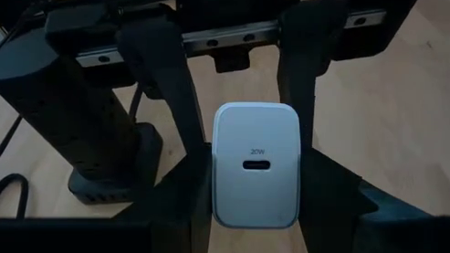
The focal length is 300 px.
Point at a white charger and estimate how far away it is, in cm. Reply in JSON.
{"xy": [256, 127], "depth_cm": 9.3}
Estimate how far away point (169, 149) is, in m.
0.312
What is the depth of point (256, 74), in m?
0.368
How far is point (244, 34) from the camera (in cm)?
14.9
